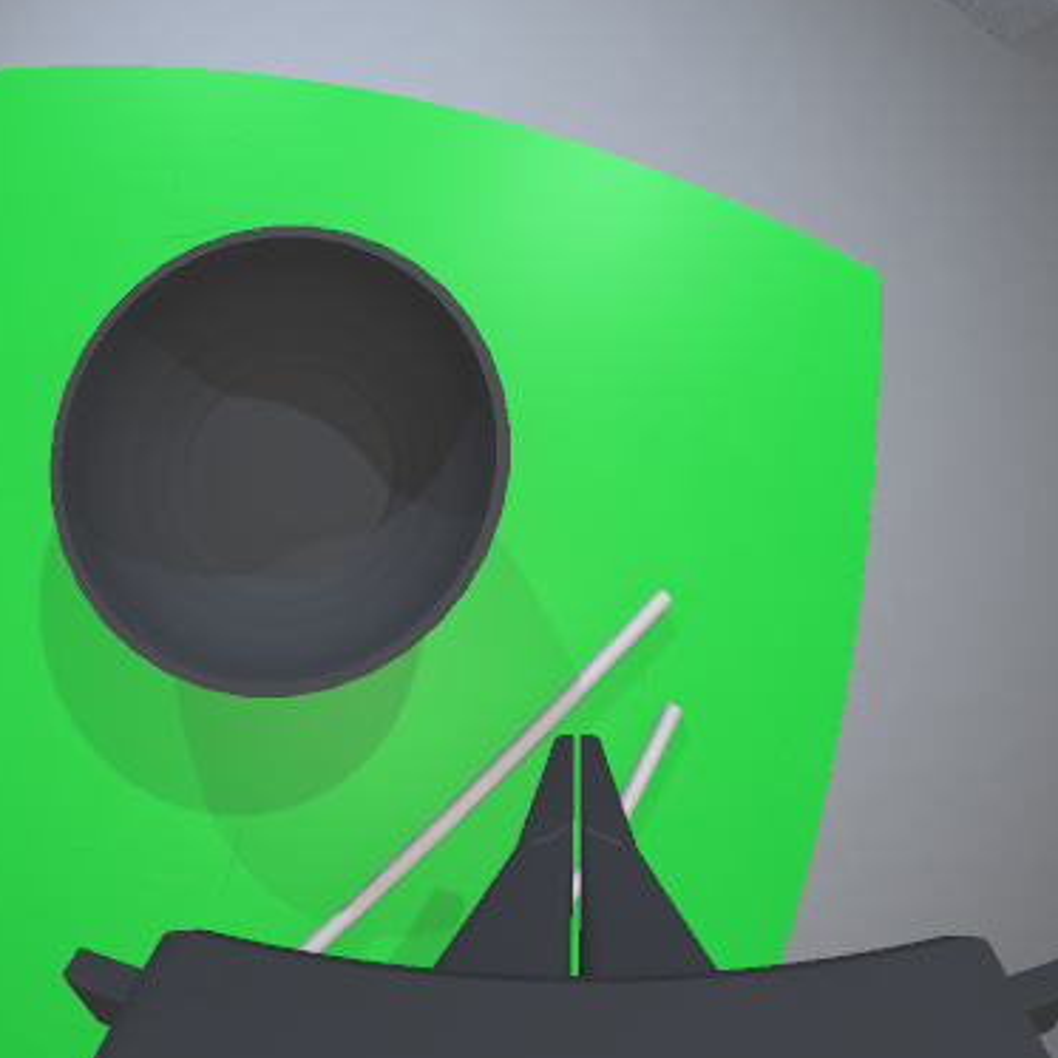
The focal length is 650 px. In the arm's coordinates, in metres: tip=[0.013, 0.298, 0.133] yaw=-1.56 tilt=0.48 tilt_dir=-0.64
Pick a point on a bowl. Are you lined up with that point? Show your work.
Bowl: pixel (279, 460)
Going straight down, the gripper lands at: (521, 698)
Error right in the picture ≈ -0.063 m
Error up in the picture ≈ 0.060 m
Picture right, in the arm's axes = (cos(yaw), sin(yaw)) = (cos(-1.56), sin(-1.56)) = (0.011, -1.000)
Picture up, in the arm's axes = (-sin(yaw), cos(yaw)) = (1.000, 0.011)
Move = error right × picture right + error up × picture up = -0.063 × (0.011, -1.000) + 0.060 × (1.000, 0.011) = (0.059, 0.064) m
New position = tip + move = (0.013, 0.298) + (0.059, 0.064) = (0.072, 0.362) m
Length of the move = √(0.059² + 0.064²) = 0.087 m
Lined up (within 0.02 m)? 0.087 ≥ 0.02, so no
